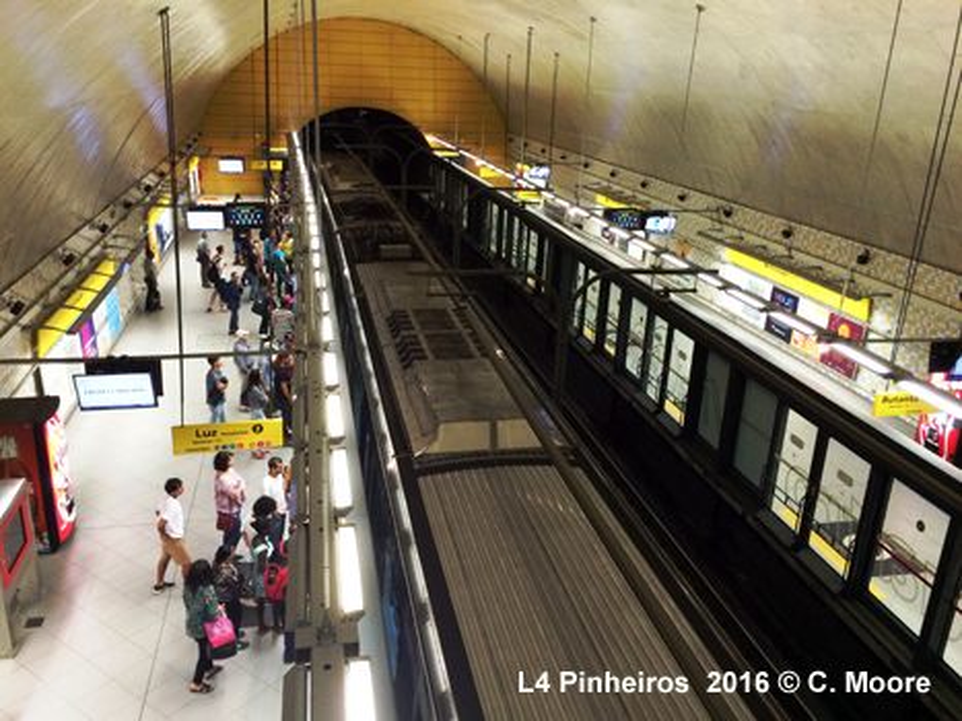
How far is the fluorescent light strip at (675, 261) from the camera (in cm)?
833.6
